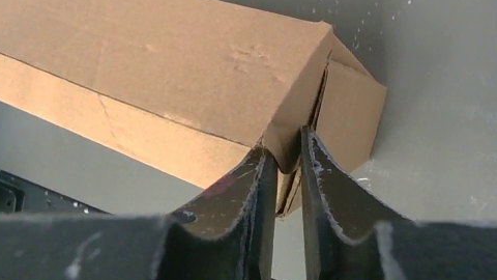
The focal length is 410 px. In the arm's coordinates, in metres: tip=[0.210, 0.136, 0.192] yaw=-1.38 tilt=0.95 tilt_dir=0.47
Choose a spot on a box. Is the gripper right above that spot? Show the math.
Box: at (174, 79)
Spot straight below the gripper: (290, 137)
Gap right in the image ≈ -0.038 m
Gap up in the image ≈ 0.021 m
Image right, in the arm's axes = (cos(yaw), sin(yaw)) = (cos(-1.38), sin(-1.38)) = (0.190, -0.982)
Image up, in the arm's axes = (-sin(yaw), cos(yaw)) = (0.982, 0.190)
Move = gap right × image right + gap up × image up = -0.038 × (0.190, -0.982) + 0.021 × (0.982, 0.190) = (0.013, 0.041) m
New position = tip + move = (0.210, 0.136) + (0.013, 0.041) = (0.223, 0.177) m
Length of the move = √(0.013² + 0.041²) = 0.043 m
Lined up (within 0.02 m)? 0.043 ≥ 0.02, so no
